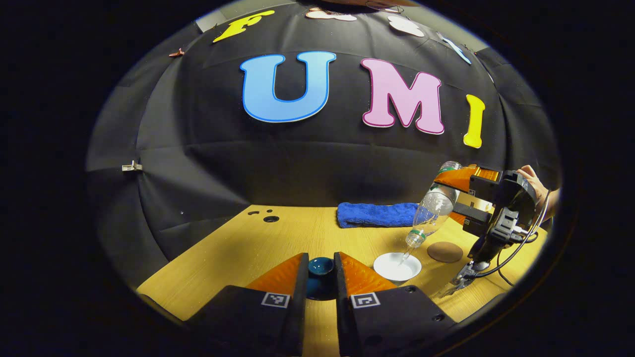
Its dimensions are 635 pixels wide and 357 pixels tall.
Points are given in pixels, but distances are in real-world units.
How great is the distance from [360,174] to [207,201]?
0.641 m

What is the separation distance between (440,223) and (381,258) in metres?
0.123

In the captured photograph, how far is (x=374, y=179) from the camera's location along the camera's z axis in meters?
0.534

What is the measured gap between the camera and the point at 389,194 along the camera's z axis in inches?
21.99

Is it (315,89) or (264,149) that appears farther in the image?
(264,149)

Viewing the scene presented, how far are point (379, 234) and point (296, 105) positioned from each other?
49.6 centimetres

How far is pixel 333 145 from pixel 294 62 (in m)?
0.364

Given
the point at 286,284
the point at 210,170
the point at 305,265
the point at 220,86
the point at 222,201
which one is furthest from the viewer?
the point at 222,201

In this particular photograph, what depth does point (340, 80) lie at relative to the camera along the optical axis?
409mm

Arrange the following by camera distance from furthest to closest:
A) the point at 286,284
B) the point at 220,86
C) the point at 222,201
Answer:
the point at 222,201 → the point at 220,86 → the point at 286,284

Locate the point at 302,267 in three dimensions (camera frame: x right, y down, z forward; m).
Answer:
(-0.012, 0.080, 0.108)

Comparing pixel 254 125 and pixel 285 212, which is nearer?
pixel 254 125

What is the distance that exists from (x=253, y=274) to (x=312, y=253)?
0.144 meters

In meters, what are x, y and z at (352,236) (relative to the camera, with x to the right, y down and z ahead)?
(0.096, 0.175, 0.396)

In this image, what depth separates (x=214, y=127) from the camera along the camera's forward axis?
1.495ft

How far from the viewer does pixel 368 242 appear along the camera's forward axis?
0.359 metres

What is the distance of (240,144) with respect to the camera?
19.30 inches

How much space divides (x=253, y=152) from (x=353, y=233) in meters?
0.437

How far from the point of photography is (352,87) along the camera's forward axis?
1.369 feet

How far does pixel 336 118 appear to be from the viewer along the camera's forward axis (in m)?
0.455

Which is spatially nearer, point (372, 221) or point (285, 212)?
point (372, 221)

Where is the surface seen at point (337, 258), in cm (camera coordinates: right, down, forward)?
(1.8, 8.0, 12.5)

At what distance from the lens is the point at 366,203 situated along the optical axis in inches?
23.04
